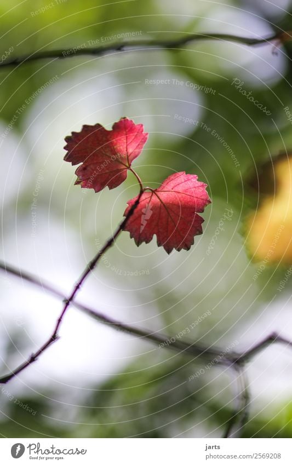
Operator: Planning a pinch grasp on the pair of red leaves at column 153, row 203: how wide is it? Tell me briefly.
Robot: 6.1 cm or so.
Operator: Any idea how wide the red maple-shaped leaf at column 170, row 213 is? Tell me briefly.
Robot: 5.7 cm, roughly.
Operator: What's the range from the camera to the pair of red leaves at column 153, row 203? Tell me briefly.
Robot: Depth: 38.7 cm.
Operator: what's the real distance the pair of red leaves at column 153, row 203 to the red maple-shaped leaf at column 170, row 213
Answer in a sentence.
Robot: They're about 1.3 cm apart.
Operator: Looking at this photo, what's the depth of the red maple-shaped leaf at column 170, row 213? Tell me briefly.
Robot: Maybe 39.1 cm.
Operator: Tell me the actual length of the pair of red leaves at column 153, row 203. Tell me briefly.
Robot: 10.0 cm end to end.
